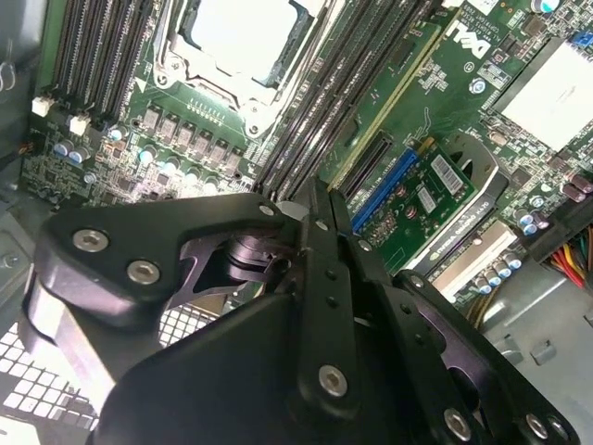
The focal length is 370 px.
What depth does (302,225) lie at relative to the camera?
125 mm

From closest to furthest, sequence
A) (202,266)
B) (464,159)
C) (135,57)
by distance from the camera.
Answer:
1. (202,266)
2. (464,159)
3. (135,57)

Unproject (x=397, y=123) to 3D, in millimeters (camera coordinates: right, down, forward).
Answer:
(59, -55, 209)

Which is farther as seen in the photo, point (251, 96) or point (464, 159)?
point (251, 96)

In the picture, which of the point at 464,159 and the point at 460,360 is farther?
the point at 464,159

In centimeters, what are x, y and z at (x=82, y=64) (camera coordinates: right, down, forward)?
(-11.4, -8.3, 19.4)

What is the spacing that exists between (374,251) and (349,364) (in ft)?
0.216

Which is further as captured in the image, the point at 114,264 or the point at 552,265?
the point at 552,265

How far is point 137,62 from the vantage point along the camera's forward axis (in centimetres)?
19.6

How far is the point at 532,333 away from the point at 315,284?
214 millimetres

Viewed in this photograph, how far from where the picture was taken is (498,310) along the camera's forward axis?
0.263 metres

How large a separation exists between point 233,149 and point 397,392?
0.563 feet

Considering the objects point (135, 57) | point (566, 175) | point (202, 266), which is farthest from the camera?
point (566, 175)

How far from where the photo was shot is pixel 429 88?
0.197 meters

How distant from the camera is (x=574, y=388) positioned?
0.197 meters

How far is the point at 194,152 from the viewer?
0.222 m

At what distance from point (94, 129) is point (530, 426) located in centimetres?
22.0

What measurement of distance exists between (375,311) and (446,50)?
0.504 feet

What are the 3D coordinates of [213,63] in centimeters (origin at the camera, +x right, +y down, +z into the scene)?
(-4.2, -8.1, 18.9)

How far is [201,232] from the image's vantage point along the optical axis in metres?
0.092

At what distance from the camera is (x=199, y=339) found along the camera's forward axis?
6.8 centimetres

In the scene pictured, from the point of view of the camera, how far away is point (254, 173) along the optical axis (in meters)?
0.229

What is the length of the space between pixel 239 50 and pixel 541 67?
0.151m
